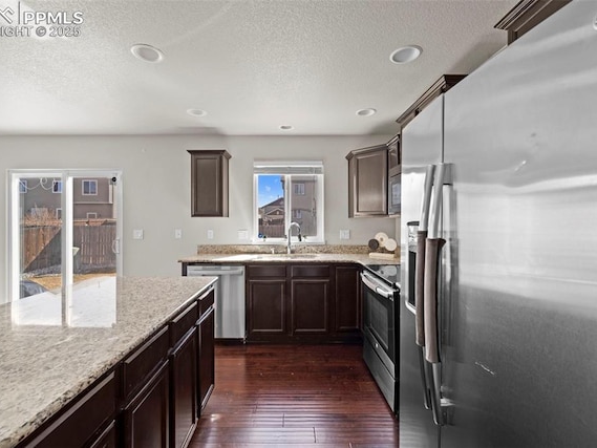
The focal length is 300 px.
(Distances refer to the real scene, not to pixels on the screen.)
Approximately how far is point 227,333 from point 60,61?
2778 millimetres

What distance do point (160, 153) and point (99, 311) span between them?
309cm

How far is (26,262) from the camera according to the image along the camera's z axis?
391cm

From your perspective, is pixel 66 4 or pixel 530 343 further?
pixel 66 4

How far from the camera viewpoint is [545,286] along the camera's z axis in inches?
25.2

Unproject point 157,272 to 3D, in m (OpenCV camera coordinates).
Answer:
(-1.89, 0.64, 3.91)

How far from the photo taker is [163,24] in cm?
172

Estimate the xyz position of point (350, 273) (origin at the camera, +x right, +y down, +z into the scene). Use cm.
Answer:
(56, 53, 324)

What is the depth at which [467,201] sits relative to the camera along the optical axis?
0.89 m

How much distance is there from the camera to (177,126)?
3558 mm

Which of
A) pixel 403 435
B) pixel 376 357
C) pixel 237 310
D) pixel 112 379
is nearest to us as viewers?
pixel 112 379

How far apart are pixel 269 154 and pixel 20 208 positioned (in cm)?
347

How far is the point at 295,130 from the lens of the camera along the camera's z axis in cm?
374

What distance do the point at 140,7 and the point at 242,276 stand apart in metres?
2.41

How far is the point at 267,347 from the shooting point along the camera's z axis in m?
3.15

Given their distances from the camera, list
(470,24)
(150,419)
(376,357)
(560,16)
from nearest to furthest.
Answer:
(560,16)
(150,419)
(470,24)
(376,357)

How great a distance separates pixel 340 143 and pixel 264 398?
122 inches

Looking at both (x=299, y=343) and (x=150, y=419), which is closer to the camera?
(x=150, y=419)

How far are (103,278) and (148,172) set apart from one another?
7.42 ft

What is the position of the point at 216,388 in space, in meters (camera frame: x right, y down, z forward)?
(-0.66, 1.32, 2.36)

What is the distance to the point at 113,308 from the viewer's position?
1331mm

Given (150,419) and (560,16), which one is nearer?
(560,16)

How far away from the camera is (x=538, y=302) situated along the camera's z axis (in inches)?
25.9
